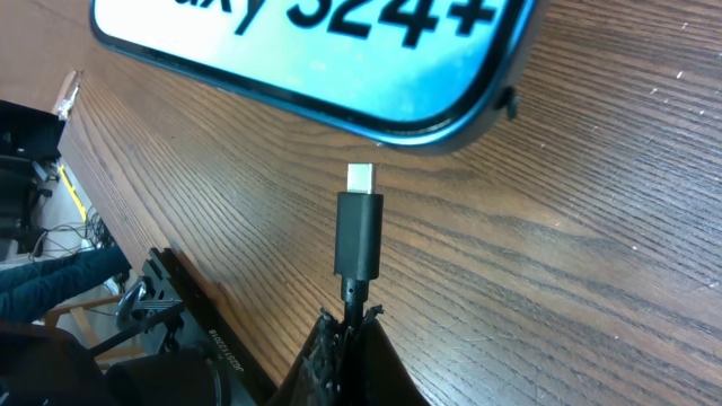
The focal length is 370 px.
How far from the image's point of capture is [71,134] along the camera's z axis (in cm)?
58.5

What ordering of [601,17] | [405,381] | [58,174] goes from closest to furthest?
[405,381], [601,17], [58,174]

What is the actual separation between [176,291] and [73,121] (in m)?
0.46

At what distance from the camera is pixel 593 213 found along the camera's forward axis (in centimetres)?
17.6

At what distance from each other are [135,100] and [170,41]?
1.638ft

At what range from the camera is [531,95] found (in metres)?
0.20

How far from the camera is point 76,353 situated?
0.637 ft

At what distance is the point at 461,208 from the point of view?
0.700ft

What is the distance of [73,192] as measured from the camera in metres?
2.80

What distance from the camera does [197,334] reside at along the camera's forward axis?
0.953ft

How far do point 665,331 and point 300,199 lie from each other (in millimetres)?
227

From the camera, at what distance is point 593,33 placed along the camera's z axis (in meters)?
0.19

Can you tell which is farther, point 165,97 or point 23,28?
point 23,28

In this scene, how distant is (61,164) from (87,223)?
2.931ft

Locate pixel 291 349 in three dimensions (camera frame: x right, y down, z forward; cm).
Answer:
(-4.9, 11.0, 27.2)

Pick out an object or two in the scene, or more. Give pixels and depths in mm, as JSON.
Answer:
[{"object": "black connector", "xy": [359, 235], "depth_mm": 89}]

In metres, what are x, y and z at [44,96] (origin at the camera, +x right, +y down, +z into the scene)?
(-0.494, -0.166, 0.572)

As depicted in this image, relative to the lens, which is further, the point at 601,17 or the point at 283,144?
the point at 283,144
